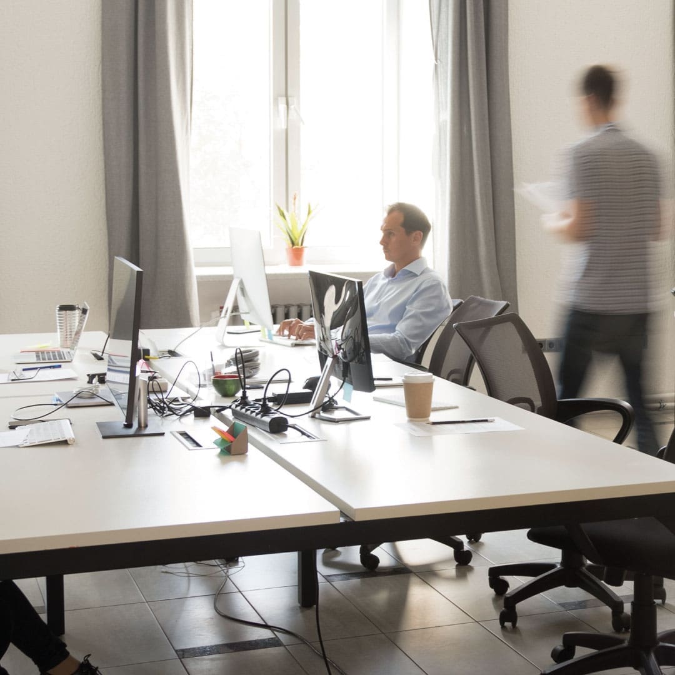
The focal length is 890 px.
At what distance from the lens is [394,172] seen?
5277 mm

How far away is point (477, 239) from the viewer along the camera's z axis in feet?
16.1

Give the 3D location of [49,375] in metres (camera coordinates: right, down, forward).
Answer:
(-0.94, 0.12, 2.90)

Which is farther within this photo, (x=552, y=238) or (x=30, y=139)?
(x=552, y=238)

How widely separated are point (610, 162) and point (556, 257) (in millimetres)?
2114

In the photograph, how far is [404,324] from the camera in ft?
11.7

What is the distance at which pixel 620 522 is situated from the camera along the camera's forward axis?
2.11 meters

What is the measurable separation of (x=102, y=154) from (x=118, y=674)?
2.91 meters

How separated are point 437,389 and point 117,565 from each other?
148cm

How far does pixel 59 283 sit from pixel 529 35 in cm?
292

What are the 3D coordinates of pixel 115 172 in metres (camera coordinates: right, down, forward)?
(-1.09, -0.81, 4.38)

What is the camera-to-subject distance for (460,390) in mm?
2709

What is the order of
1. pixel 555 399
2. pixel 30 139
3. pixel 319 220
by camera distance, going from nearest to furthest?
1. pixel 555 399
2. pixel 30 139
3. pixel 319 220

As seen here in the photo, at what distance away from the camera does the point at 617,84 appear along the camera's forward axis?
10.9 ft

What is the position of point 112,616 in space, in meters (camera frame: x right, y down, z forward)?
(-0.67, 0.82, 2.64)

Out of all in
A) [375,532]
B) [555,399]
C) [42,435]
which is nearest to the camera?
[375,532]

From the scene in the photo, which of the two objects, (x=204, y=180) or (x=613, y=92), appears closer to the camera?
(x=613, y=92)

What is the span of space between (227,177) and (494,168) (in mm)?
1476

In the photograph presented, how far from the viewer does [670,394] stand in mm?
5305

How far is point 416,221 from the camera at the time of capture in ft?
12.1

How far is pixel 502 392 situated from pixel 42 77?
2.90 m

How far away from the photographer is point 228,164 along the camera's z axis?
496 cm
